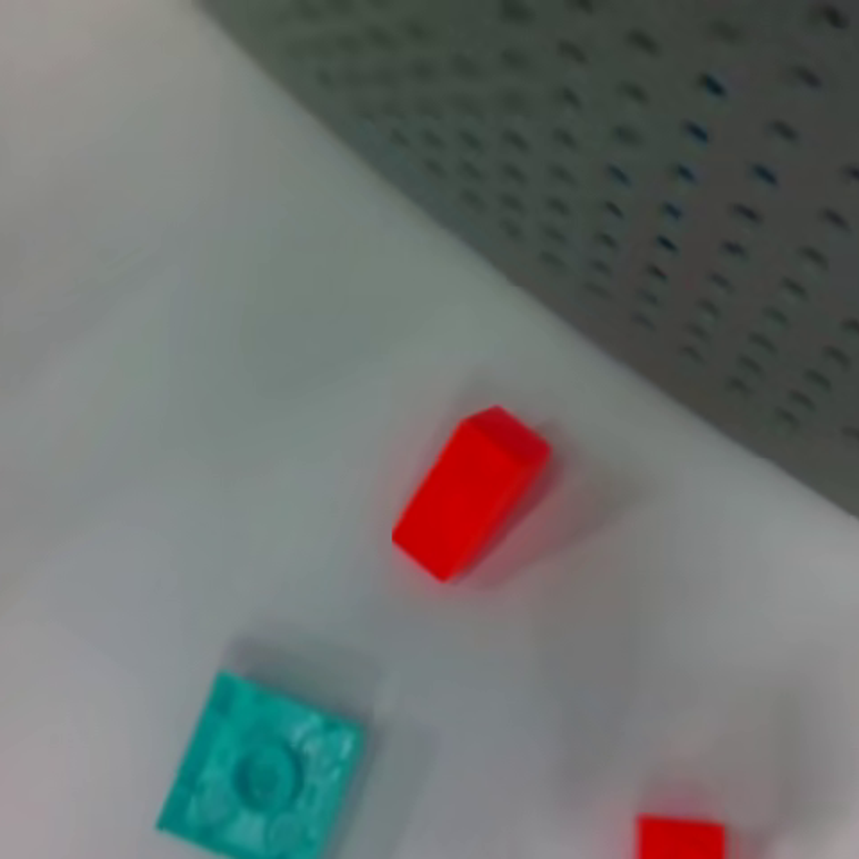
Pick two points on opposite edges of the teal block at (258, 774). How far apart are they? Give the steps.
Real span ≈ 3.4 cm
Edge pixels: (188, 746), (346, 809)
Apparent span = √((346 − 188)² + (809 − 746)²) = 170 px
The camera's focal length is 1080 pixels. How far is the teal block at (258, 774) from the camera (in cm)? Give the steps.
Depth = focal length × real span ÷ apparent span = 1080 × 3.4 ÷ 170 = 21.6 cm
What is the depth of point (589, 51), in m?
0.132
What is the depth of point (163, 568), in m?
0.238
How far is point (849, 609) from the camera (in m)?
0.221
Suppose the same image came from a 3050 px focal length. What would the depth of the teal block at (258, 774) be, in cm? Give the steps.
Depth = focal length × real span ÷ apparent span = 3050 × 3.4 ÷ 170 = 61.0 cm
